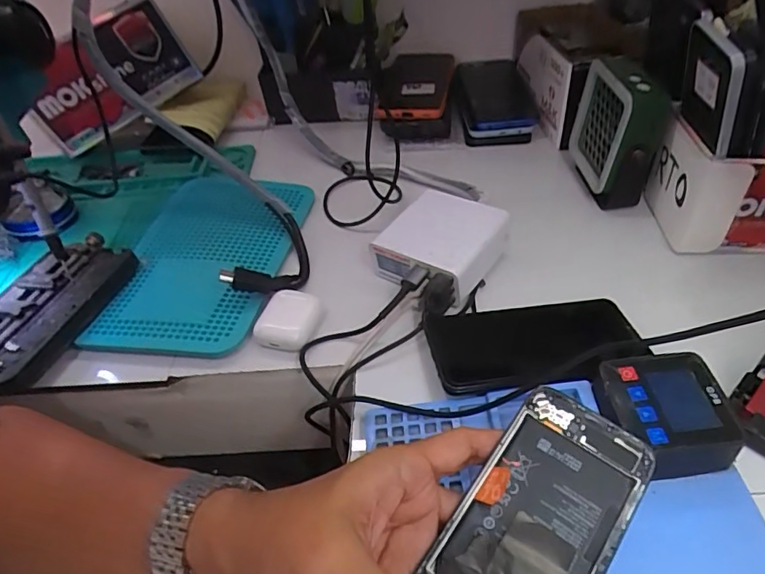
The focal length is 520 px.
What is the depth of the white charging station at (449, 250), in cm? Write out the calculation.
Opposite edges: (392, 221), (495, 266)
Physical span ≈ 9.4 cm
Span in the image = √((495 - 392)² + (266 - 221)²) = 112 px
Distance from the camera = focal length · physical span / span in the image = 520 · 9.4 / 112 = 43.6 cm
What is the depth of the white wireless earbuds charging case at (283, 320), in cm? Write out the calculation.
Opposite edges: (303, 292), (274, 349)
Physical span ≈ 4.9 cm
Span in the image = √((303 - 274)² + (349 - 292)²) = 64 px
Distance from the camera = focal length · physical span / span in the image = 520 · 4.9 / 64 = 39.8 cm
